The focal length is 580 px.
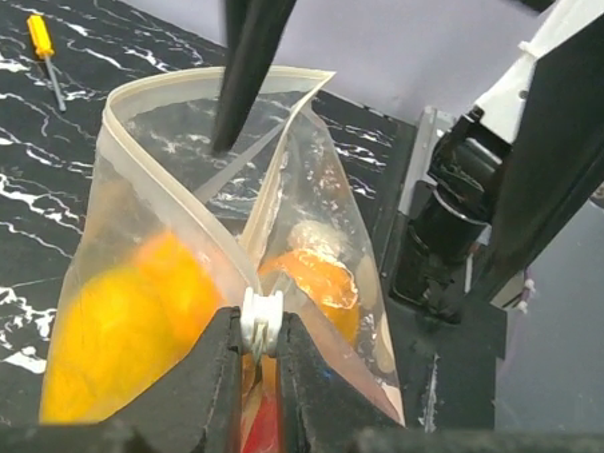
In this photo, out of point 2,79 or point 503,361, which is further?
point 2,79

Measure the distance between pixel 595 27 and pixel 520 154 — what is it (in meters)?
0.04

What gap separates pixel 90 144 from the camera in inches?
21.56

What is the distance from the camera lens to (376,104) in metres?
0.84

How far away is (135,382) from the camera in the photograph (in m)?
0.18

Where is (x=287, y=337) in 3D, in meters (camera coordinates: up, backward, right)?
(-0.023, -0.119, -0.003)

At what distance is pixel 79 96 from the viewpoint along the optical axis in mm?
597

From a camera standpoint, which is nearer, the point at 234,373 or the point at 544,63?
the point at 234,373

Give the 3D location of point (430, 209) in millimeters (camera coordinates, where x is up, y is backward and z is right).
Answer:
(16, -560, 122)

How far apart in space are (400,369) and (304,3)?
52.3cm

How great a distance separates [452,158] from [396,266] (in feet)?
0.37

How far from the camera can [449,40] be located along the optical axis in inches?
30.15

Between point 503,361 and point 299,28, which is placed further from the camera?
point 299,28

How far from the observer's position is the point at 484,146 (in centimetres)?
49.6

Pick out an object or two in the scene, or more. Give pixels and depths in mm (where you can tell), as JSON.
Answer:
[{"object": "white slider", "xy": [259, 321], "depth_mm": 131}, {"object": "zipper", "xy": [153, 178]}]

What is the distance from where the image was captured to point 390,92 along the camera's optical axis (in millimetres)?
826

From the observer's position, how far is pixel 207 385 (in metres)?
0.09

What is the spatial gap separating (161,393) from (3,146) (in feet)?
1.63
